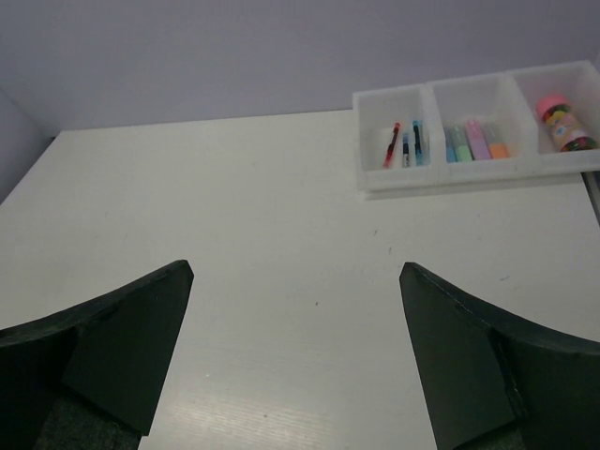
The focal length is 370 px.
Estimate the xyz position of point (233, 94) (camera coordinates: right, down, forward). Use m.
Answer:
(-0.152, -0.262, 0.751)

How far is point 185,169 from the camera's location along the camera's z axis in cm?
72.0

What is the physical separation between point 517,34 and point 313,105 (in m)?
0.36

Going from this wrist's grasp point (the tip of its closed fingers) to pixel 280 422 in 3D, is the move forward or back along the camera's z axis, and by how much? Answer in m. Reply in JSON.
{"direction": "forward", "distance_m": 0.267}

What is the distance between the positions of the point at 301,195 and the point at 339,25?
28.6 centimetres

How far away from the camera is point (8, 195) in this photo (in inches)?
31.67

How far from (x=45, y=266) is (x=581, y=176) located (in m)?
0.88

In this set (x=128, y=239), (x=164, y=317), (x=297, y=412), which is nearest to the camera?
(x=164, y=317)

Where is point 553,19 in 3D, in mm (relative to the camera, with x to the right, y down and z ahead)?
(362, -300, 537)

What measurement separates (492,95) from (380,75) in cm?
19.3

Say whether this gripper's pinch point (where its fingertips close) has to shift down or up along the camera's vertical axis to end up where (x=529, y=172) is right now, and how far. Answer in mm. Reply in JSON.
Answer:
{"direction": "up", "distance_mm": 90}

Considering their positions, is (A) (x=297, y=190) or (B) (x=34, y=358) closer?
(B) (x=34, y=358)

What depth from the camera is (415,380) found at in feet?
1.35

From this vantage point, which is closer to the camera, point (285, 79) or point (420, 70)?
point (420, 70)

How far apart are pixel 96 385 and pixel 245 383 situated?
1.314 ft

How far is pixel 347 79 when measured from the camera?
68.0 cm

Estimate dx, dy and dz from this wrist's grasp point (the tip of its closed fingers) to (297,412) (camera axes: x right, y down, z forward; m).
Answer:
(-0.006, 0.198, 0.270)

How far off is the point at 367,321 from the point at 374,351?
0.04 m

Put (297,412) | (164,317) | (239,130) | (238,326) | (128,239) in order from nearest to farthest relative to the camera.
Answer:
(164,317), (297,412), (238,326), (128,239), (239,130)

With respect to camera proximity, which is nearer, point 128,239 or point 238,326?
point 238,326

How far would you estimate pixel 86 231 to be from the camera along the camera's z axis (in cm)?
67.5

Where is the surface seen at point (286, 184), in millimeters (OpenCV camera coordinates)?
(-38, -66, 638)

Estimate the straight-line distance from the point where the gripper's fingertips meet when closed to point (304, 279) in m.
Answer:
0.37

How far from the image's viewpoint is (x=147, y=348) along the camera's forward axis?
4.39 inches

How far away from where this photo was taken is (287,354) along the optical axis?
1.509 ft

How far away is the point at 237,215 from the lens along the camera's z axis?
618 millimetres

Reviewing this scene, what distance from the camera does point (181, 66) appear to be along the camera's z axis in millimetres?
715
